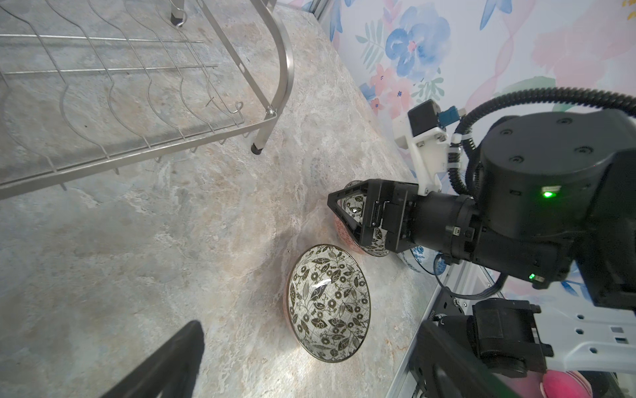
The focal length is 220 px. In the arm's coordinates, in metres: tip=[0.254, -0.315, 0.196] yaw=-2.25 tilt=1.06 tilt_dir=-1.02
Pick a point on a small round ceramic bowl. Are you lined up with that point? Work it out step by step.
Small round ceramic bowl: pixel (328, 300)
Spot straight below the gripper: (220, 335)
Offset right in the picture ≈ 0.131 m
Offset up in the picture ≈ 0.038 m
Picture right, in the arm's axes = (cos(yaw), sin(yaw)) = (cos(-2.25), sin(-2.25)) = (-0.628, -0.778)
Picture up, in the arm's axes = (-sin(yaw), cos(yaw)) = (0.778, -0.628)
Move = offset right · picture right + offset up · picture up = 0.131 · (-0.628, -0.778) + 0.038 · (0.778, -0.628) = (-0.053, -0.126) m
Goal = tip + move = (0.254, -0.315) + (-0.053, -0.126) = (0.201, -0.441) m
Length of the move = √((-0.053)² + (-0.126)²) = 0.137 m
Lined up (within 0.02 m)? 0.137 ≥ 0.02, so no
